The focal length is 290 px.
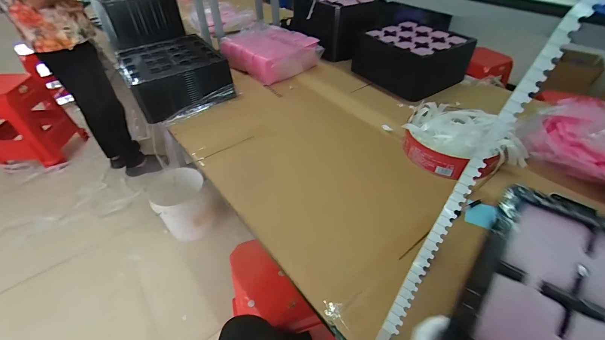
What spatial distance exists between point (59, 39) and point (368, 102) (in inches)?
57.05

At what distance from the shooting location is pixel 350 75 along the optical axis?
1312 mm

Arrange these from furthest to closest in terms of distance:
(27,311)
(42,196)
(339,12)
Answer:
(42,196), (27,311), (339,12)

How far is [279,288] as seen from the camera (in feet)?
2.930

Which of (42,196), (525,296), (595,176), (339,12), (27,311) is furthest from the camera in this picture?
(42,196)

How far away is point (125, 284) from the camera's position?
1.604 metres

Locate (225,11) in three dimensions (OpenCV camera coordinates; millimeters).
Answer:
(-500, -1023, 1867)

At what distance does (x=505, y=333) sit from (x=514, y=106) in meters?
0.383

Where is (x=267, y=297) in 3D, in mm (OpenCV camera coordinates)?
(-107, 391, 887)

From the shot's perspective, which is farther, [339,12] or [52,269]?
[52,269]

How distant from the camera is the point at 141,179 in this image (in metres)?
1.930

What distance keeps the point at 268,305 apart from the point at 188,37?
1.127 meters

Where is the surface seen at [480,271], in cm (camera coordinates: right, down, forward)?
(23.0, 13.1, 37.4)

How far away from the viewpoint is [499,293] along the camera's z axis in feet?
1.185

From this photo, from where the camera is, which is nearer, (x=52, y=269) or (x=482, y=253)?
(x=482, y=253)

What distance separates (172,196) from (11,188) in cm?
118.6

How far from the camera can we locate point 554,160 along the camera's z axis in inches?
34.52

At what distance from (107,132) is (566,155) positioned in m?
2.149

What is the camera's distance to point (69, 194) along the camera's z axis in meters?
2.141

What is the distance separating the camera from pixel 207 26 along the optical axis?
1.478 m

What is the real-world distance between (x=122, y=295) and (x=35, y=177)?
1.138 m

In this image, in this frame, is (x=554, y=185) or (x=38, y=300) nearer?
(x=554, y=185)

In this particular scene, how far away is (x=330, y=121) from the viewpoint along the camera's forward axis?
1.005 metres
